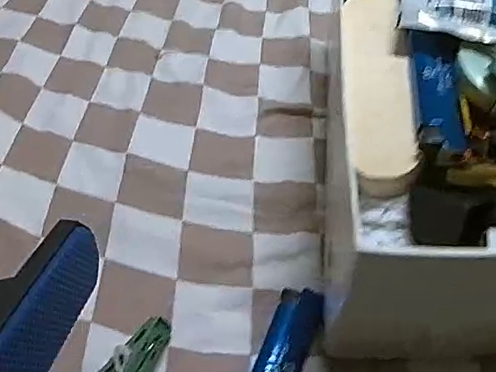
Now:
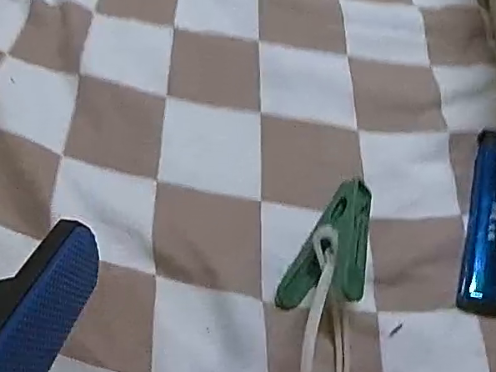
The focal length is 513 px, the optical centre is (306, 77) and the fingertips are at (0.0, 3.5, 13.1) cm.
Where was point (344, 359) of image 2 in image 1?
out of view
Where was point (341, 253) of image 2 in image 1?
[127, 366]
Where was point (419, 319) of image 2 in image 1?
out of view
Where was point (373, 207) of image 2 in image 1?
[172, 339]
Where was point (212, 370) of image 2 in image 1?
out of view
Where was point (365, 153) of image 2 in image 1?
[178, 297]
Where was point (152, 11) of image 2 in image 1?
[43, 169]
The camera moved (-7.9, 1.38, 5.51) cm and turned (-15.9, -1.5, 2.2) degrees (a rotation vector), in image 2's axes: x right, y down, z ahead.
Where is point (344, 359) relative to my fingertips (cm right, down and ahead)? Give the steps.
Same point in image 1: out of view, so can't triangulate
Depth by eye: about 15.3 cm
Right of the camera: about 1.3 cm
Down from the camera: about 9.4 cm
From the fingertips = (right, down, depth) - fingertips = (1.3, 9.4, 15.3) - (0.0, 3.5, 13.1) = (1.3, 5.9, 2.2) cm
Between the fingers? no
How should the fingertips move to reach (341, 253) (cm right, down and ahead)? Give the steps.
Same point in image 1: (127, 366)
Lens distortion: too large to triangulate
Depth by eye: about 16.0 cm
Right of the camera: about 1.1 cm
Down from the camera: about 5.7 cm
From the fingertips = (right, down, depth) - fingertips = (1.1, 5.7, 16.0) - (0.0, 3.5, 13.1) = (1.1, 2.2, 2.9) cm
Between the fingers? no
